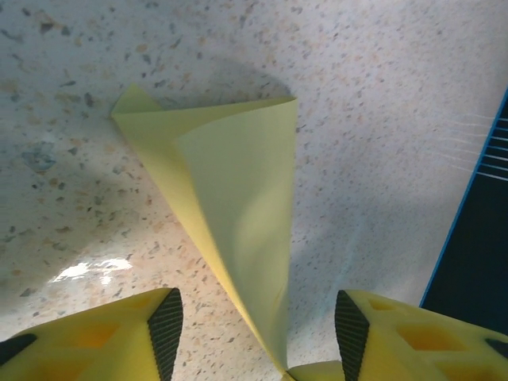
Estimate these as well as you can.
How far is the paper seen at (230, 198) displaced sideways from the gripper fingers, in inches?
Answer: Left 0.5 inches.
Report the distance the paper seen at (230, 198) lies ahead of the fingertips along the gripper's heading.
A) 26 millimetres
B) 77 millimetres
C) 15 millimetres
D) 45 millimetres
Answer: D
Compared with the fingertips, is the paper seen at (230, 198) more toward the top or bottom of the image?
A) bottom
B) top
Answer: B
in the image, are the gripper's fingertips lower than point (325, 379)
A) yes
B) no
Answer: B
